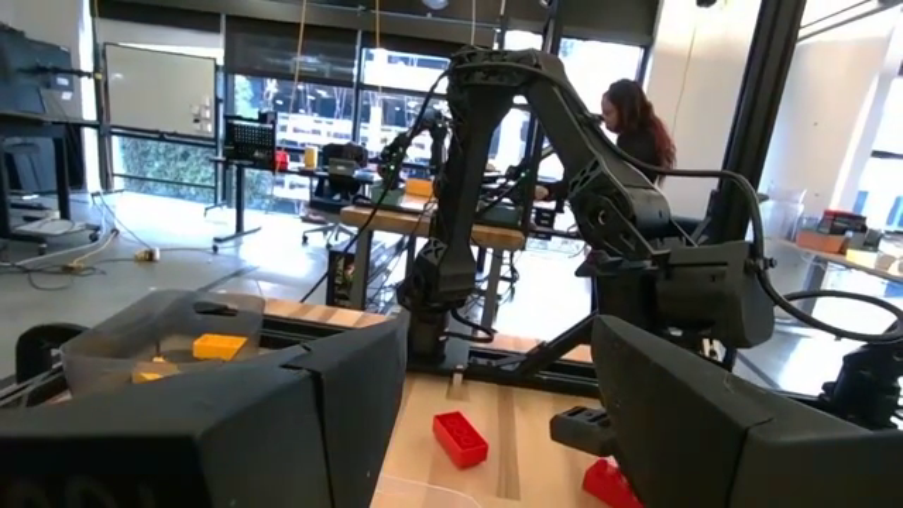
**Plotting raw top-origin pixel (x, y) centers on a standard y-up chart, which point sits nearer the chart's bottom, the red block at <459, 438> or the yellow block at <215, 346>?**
the yellow block

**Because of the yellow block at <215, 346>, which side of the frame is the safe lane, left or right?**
right

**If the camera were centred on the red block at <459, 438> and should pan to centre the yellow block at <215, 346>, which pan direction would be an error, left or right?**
right

